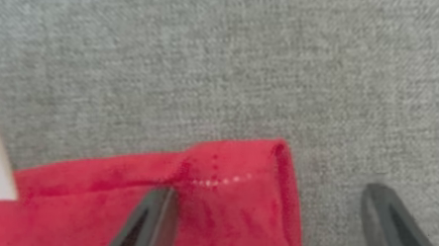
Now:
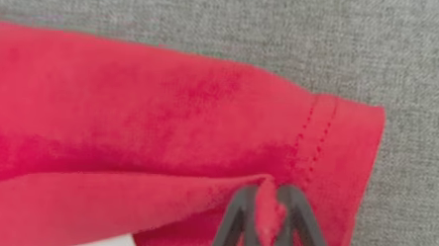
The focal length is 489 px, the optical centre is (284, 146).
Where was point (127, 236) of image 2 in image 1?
out of view
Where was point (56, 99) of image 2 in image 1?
out of view
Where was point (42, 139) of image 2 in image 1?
out of view
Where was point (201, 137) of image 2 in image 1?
out of view
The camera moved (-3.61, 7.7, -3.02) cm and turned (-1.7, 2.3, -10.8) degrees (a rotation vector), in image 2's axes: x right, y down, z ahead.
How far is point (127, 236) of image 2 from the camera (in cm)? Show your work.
Same point in image 1: out of view, so can't triangulate
Depth ≈ 11.9 cm
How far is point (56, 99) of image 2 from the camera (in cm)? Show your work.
Same point in image 1: out of view, so can't triangulate
Depth ≈ 11.9 cm
